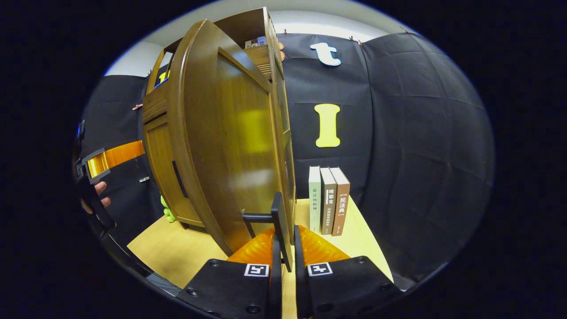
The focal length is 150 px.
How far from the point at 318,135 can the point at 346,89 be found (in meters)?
0.41

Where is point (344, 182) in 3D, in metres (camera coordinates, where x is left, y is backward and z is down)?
(-0.185, -0.405, 0.069)

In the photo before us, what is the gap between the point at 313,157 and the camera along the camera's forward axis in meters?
0.91

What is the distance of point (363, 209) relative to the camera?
1.01 meters

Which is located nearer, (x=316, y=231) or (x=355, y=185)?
(x=316, y=231)

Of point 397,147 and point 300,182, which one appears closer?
point 397,147

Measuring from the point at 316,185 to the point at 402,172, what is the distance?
2.086ft

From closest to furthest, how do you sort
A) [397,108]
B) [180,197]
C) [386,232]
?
[180,197] < [397,108] < [386,232]

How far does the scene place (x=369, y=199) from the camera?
3.101ft

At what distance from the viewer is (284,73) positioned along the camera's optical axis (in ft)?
2.41

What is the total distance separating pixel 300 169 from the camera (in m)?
0.93

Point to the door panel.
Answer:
(226, 146)

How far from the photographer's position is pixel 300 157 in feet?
2.97

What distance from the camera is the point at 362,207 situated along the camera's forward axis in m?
1.02

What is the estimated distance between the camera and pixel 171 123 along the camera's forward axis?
6.7cm

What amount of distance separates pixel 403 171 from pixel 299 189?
2.355 ft

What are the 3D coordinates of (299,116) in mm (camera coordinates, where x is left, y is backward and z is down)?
(-94, -824, -321)

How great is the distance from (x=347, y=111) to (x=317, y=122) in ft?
0.74
